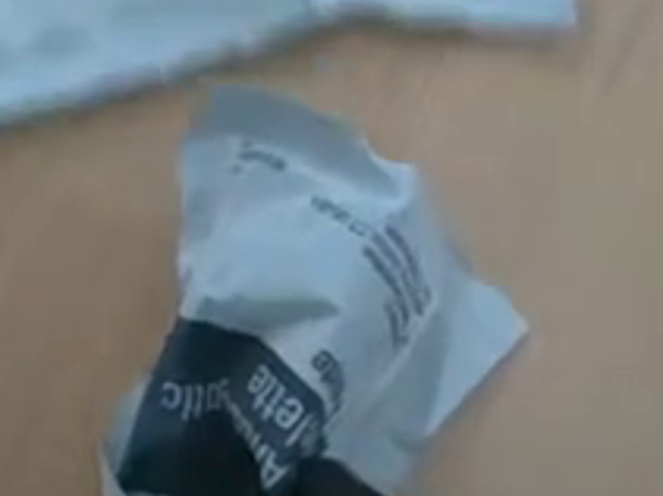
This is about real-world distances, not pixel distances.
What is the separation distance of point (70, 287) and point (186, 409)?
2.0 centimetres

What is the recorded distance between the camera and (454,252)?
0.115 m

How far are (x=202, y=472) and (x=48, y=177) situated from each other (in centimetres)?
3.8

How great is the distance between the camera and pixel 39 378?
0.349 feet

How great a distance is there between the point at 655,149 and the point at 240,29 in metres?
0.049

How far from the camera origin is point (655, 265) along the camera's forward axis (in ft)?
0.394

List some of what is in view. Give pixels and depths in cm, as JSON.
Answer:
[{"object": "crumpled white packet", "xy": [315, 321], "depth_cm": 10.7}]

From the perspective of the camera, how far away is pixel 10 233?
0.110 meters

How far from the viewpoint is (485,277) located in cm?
11.5

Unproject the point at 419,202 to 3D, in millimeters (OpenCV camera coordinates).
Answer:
(9, -5, 112)

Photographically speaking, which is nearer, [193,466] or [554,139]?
[193,466]

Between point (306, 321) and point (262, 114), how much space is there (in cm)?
2.4

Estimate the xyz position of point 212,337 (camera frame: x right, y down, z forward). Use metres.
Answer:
(-0.013, 0.009, 0.105)

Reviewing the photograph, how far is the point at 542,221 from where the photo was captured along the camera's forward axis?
0.390ft

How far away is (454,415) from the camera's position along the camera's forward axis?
111mm

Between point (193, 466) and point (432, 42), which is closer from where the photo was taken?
point (193, 466)

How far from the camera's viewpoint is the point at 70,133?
113 mm
